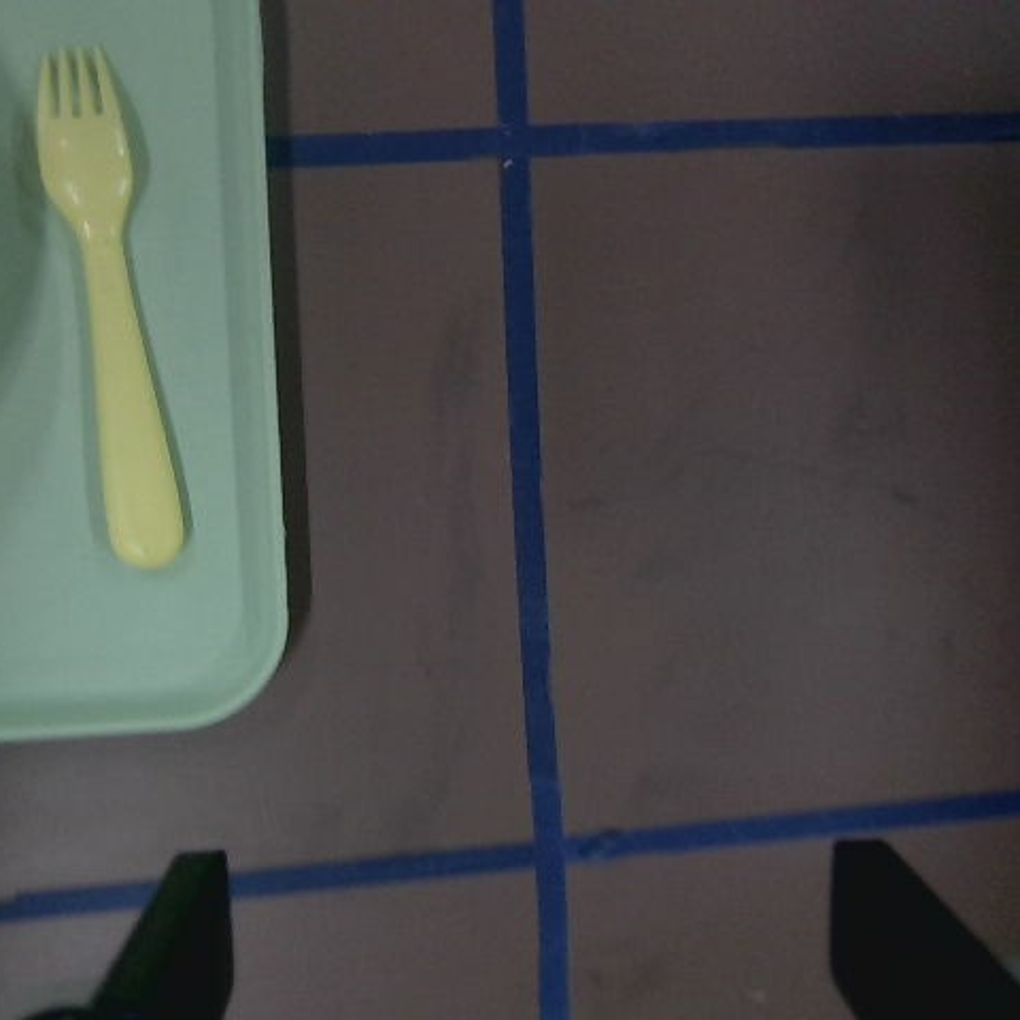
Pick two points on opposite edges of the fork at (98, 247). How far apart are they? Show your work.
True size ≈ 15.9 cm
Edges: (68, 51), (147, 565)
Size in pixels = √((147 - 68)² + (565 - 51)²) = 520 px
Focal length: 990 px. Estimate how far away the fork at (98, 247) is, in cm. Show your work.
Distance = focal length × true size / size in pixels = 990 × 15.9 / 520 = 30.3 cm
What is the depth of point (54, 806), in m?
0.334
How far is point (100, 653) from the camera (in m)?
0.325
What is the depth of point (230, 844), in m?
0.340
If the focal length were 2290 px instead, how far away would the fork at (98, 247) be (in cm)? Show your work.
Distance = focal length × true size / size in pixels = 2290 × 15.9 / 520 = 70.0 cm
